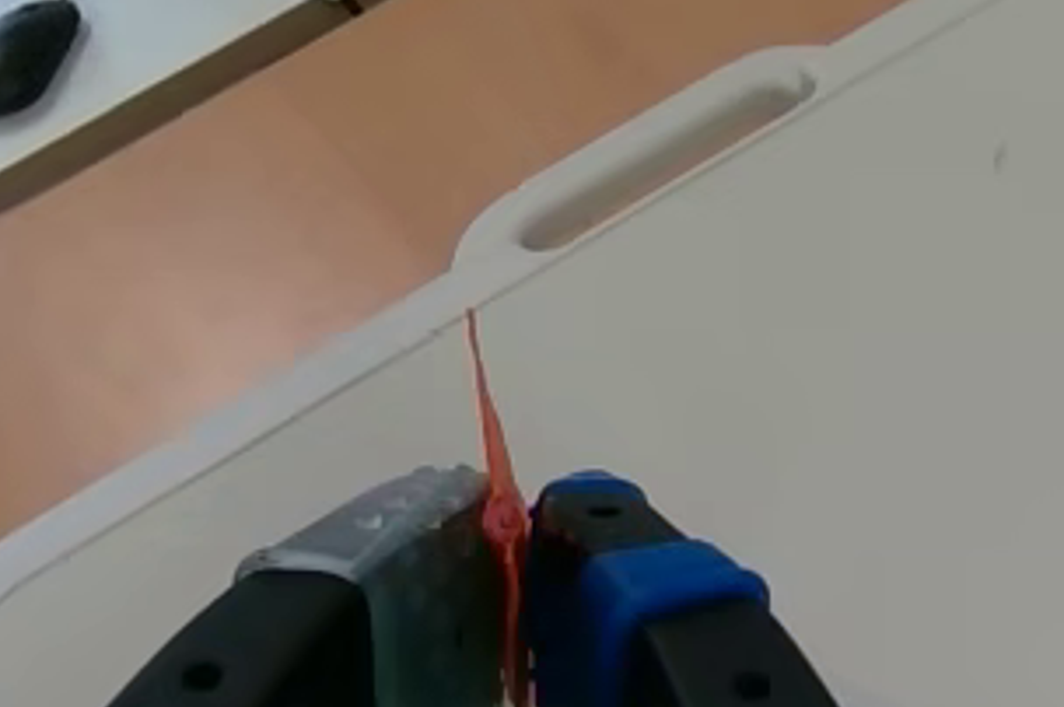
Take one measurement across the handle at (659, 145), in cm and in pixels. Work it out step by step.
Physical span ≈ 12.7 cm
Edge pixels: (456, 264), (819, 52)
Span in pixels = √((819 − 456)² + (264 − 52)²) = 420 px
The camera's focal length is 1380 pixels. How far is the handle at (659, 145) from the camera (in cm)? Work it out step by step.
Distance = focal length × physical span / span in pixels = 1380 × 12.7 / 420 = 41.7 cm
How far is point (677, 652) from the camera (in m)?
0.096
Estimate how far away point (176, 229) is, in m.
0.771
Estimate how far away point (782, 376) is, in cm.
35.3
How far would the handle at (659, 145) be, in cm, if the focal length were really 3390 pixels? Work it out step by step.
Distance = focal length × physical span / span in pixels = 3390 × 12.7 / 420 = 102.5 cm
